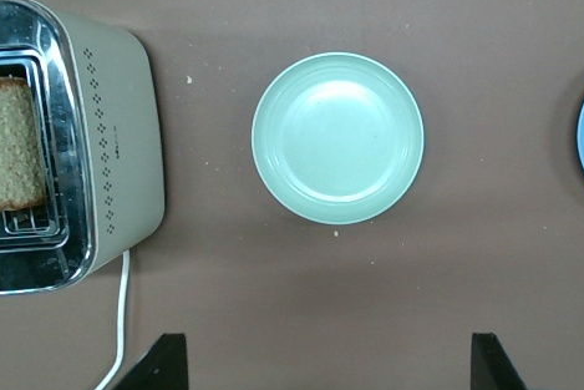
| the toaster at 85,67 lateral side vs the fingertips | left |
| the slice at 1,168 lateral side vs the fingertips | left |
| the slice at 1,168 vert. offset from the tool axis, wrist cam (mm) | 37 up |
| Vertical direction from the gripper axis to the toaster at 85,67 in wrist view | up |
